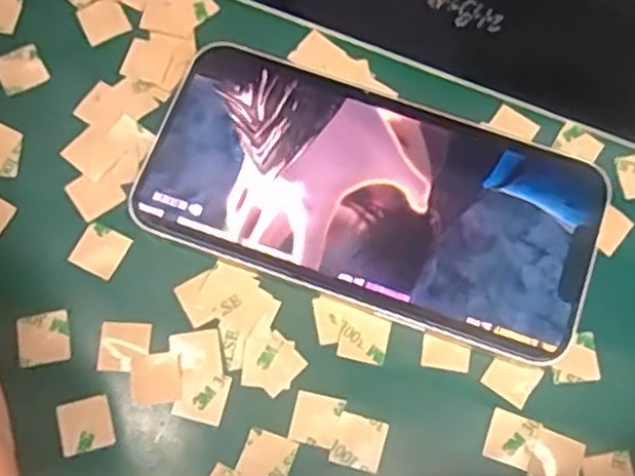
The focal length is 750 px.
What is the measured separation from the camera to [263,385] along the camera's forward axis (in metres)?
0.233

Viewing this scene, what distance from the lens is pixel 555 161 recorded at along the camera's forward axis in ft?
0.801

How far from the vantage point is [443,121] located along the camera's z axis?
0.820 feet

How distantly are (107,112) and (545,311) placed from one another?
15.8cm

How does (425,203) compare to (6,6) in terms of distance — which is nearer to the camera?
(425,203)

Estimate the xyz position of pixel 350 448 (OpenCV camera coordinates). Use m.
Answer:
(0.010, 0.064, 0.228)

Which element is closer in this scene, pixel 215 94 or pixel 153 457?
pixel 153 457

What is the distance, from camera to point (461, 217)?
239 millimetres

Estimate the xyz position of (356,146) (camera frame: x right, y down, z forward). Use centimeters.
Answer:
(1.3, -3.0, 24.7)

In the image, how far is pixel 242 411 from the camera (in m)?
0.231

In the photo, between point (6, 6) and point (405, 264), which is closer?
point (405, 264)

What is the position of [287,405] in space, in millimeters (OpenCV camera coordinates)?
(-9, 51, 231)

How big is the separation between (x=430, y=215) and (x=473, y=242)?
16 millimetres

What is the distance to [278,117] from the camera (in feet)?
0.820

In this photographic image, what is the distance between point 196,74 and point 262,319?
0.281ft

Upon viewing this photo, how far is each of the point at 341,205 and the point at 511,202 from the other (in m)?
0.055

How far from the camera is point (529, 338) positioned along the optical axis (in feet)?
0.749

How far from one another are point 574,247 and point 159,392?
0.137 metres

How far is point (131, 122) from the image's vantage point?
257mm

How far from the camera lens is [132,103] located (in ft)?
0.850

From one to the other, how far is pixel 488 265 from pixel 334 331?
0.053 metres
